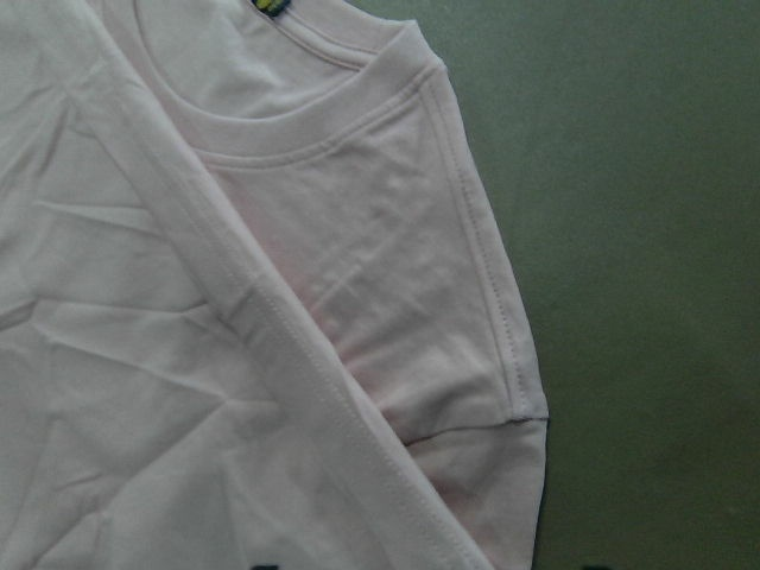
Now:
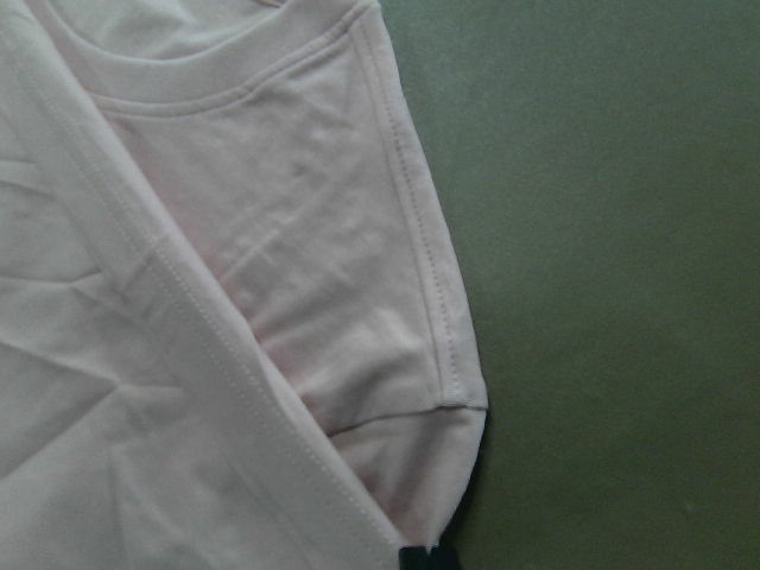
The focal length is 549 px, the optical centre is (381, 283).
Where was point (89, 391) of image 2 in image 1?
[202, 405]
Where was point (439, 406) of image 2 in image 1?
[510, 420]
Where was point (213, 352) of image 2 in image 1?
[308, 372]
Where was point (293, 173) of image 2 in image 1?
[372, 216]
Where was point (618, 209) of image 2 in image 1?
[664, 245]
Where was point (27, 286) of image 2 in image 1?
[146, 316]
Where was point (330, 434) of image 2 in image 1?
[408, 443]
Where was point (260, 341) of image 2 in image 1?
[345, 362]
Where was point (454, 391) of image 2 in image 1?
[521, 406]
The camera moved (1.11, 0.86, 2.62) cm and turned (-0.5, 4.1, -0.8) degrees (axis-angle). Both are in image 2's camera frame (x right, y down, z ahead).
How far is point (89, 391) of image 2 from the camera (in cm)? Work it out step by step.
Same point in image 1: (202, 405)
Lens distortion: small
Without the rotation = (202, 405) rotated by (0.5, -4.1, 0.8) degrees = (156, 400)
Parallax in x = 156 - 89 = 67 px
Pixels from centre = 156 - 381 = -225 px
Depth = (focal length * move right - pixels from centre * move ahead) / parallax = (549 * 1.11 - (-225) * 2.62) / 67 = (609.39 - (-589.5)) / 67 = 1198.89 / 67 = 17.9 cm
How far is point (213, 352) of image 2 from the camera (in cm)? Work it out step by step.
Same point in image 1: (308, 372)
Lens distortion: small
Without the rotation = (308, 372) rotated by (0.5, -4.1, 0.8) degrees = (266, 367)
Parallax in x = 266 - 213 = 53 px
Pixels from centre = 266 - 381 = -115 px
Depth = (focal length * move right - pixels from centre * move ahead) / parallax = (549 * 1.11 - (-115) * 2.62) / 53 = (609.39 - (-301.3)) / 53 = 910.69 / 53 = 17.2 cm
